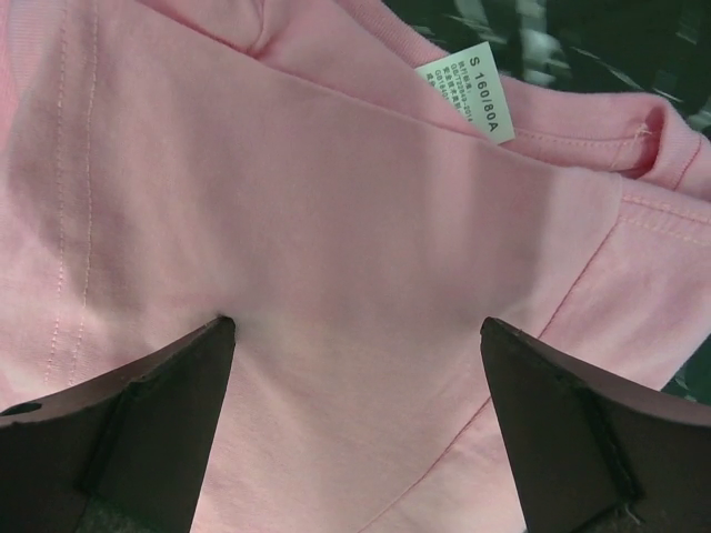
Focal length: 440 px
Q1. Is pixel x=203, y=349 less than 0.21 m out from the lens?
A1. Yes.

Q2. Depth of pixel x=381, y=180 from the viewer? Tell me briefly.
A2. Somewhere near 0.142 m.

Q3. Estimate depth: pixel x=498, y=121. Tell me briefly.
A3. About 0.140 m from the camera.

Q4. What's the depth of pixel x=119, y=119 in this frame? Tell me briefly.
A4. Roughly 0.135 m.

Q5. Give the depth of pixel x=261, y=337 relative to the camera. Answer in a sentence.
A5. The camera is 0.156 m from pixel x=261, y=337.

